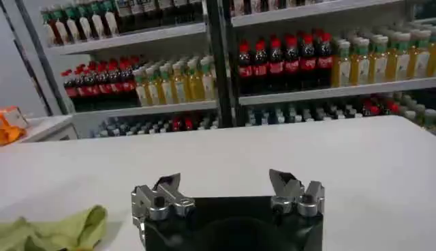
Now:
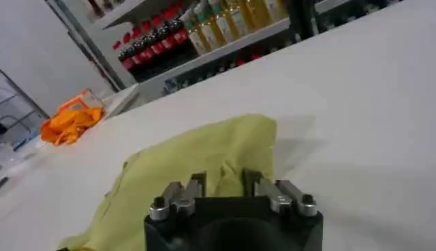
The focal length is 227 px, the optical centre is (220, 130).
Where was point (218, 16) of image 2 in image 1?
[164, 80]
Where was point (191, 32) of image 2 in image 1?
[138, 85]
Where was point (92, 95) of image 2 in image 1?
[18, 114]
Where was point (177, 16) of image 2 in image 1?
[131, 69]
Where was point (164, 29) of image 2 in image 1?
[116, 75]
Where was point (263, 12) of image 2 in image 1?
[200, 90]
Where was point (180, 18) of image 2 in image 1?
[133, 72]
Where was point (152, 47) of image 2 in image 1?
[100, 86]
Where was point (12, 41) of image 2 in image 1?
out of view
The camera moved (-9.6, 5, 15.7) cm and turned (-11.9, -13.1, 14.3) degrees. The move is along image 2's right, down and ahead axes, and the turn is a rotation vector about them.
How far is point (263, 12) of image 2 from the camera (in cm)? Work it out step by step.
Match in image 1: (200, 90)
Lens distortion: small
Without the rotation = (200, 90) rotated by (11.9, 13.1, -14.3) degrees = (236, 39)
Parallax in x = 236 - 263 = -27 px
Pixels from centre = 236 - 220 = 16 px
Depth = (focal length * move right - pixels from centre * move ahead) / parallax = (227 * (-9.6) - 16 * 15.7) / (-27) = (-2179.2 - 251.2) / (-27) = -2430.4 / (-27) = 90.0 cm
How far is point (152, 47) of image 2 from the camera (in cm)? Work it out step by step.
Match in image 1: (100, 86)
Lens distortion: small
Without the rotation = (100, 86) rotated by (11.9, 13.1, -14.3) degrees = (144, 66)
Parallax in y = 66 - 47 = 19 px
Pixels from centre = 66 - 130 = -64 px
Depth = (focal length * move down - pixels from centre * move ahead) / parallax = (227 * 5 - (-64) * 15.7) / 19 = (1135 - (-1004.8)) / 19 = 2139.8 / 19 = 112.6 cm
